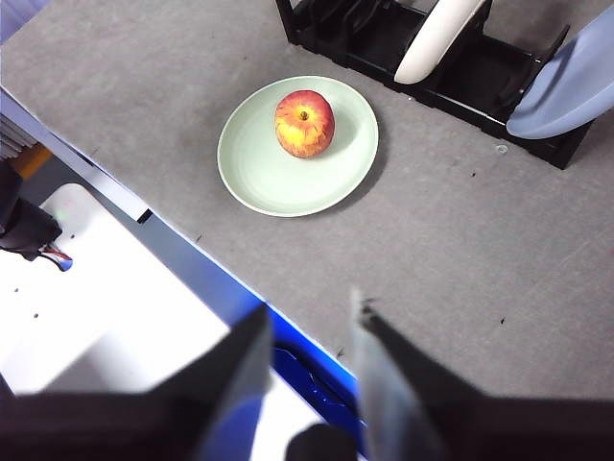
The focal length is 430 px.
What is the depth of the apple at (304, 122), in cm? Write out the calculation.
True size ≈ 7.4 cm
Edge pixels: (304, 90), (304, 157)
Size in pixels = 157 − 90 = 67 px
Distance from the camera = focal length × true size ÷ size in pixels = 430 × 7.4 ÷ 67 = 47.5 cm
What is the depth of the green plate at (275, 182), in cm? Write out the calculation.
True size ≈ 19.8 cm
Edge pixels: (224, 183), (371, 109)
Size in pixels = √((371 − 224)² + (183 − 109)²) = 165 px
Distance from the camera = focal length × true size ÷ size in pixels = 430 × 19.8 ÷ 165 = 51.6 cm
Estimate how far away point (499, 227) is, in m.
0.461
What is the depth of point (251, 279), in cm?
49.0
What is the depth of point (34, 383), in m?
0.484
